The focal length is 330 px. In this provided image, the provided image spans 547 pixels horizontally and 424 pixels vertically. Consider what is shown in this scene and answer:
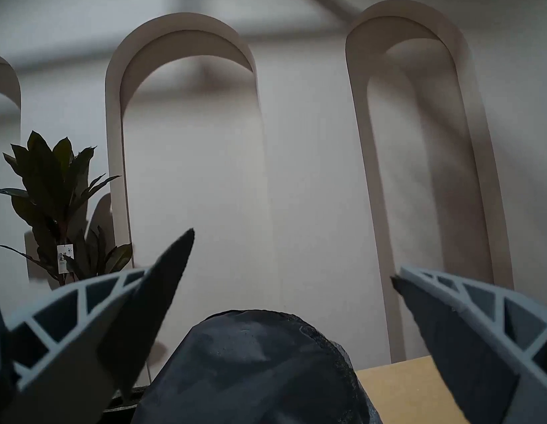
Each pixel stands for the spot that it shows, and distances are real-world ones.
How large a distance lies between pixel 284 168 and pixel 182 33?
103.9 centimetres

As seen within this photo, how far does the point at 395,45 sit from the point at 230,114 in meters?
1.122

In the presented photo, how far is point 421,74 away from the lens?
184.7 centimetres

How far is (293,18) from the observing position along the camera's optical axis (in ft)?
5.342

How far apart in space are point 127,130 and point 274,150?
861 millimetres

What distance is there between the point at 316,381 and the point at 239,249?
5.056 feet

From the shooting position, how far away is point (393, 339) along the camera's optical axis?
1819 mm

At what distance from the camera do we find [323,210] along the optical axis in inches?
64.03

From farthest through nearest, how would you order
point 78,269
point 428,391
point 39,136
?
point 78,269
point 39,136
point 428,391

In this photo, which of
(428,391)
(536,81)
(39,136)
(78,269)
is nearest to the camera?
(428,391)

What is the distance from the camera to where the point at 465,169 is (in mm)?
1846

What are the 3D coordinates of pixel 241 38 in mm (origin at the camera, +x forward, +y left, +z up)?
(1627, 178, 922)

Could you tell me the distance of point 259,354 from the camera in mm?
355

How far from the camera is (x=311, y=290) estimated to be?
5.328ft

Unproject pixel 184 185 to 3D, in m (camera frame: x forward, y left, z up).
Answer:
(1.786, 0.492, 0.137)

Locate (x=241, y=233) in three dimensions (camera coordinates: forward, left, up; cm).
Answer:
(179.4, 17.8, -12.0)

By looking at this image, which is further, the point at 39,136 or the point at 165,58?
the point at 165,58

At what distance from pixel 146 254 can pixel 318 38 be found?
1503mm

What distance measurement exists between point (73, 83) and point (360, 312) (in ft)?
6.205

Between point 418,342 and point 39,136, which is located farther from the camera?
point 418,342

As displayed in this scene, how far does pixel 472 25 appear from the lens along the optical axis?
1.674m

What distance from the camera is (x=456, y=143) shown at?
1.847 metres

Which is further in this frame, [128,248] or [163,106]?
[163,106]
